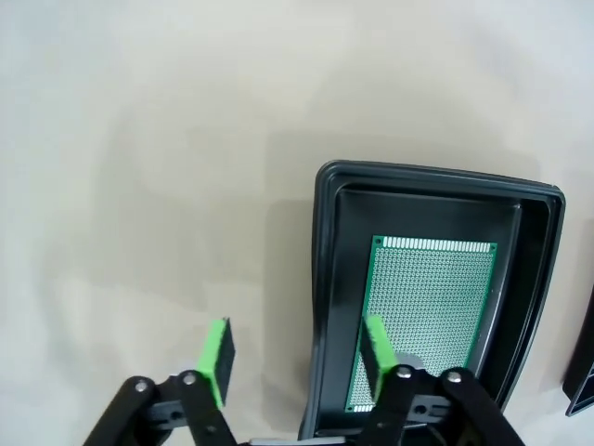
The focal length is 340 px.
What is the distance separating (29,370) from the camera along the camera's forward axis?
184mm

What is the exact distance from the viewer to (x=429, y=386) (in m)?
0.095

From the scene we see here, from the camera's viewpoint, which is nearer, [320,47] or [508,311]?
[320,47]

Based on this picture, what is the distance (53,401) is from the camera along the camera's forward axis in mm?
190

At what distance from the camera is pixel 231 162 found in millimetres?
161

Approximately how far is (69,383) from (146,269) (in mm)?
125

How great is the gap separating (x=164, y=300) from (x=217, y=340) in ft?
0.230

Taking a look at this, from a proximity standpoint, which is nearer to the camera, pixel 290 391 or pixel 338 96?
pixel 338 96

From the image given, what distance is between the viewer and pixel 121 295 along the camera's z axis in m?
0.173

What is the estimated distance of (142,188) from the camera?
0.161 metres

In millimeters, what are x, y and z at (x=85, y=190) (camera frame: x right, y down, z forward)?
(-117, -21, 160)

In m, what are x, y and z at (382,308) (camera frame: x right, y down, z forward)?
(0.048, 0.045, 0.181)

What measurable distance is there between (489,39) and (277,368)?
9.16 inches

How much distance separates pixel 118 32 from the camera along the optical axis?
0.142 meters

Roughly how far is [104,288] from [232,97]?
0.130 m

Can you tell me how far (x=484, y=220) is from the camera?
6.76 inches

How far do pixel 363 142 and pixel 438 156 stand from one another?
0.140 feet

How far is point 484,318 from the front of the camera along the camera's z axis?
18.6cm

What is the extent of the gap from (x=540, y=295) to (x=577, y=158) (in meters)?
0.103

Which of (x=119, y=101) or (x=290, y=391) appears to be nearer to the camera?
(x=119, y=101)

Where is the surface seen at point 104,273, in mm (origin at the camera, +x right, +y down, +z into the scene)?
(-111, 26, 170)
